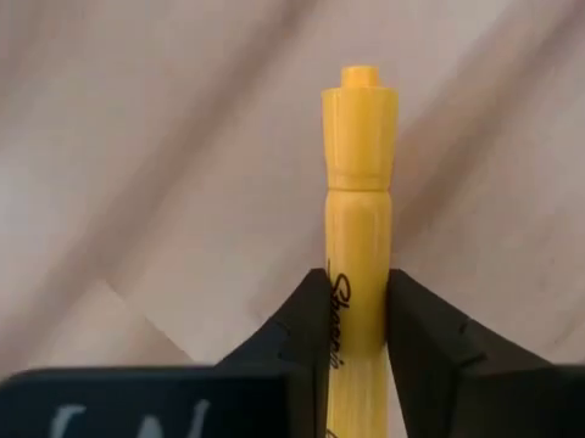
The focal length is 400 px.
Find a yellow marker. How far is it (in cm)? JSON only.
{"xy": [356, 158], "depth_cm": 8.7}
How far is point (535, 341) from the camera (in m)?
0.122
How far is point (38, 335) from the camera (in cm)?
14.5
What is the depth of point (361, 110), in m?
0.084
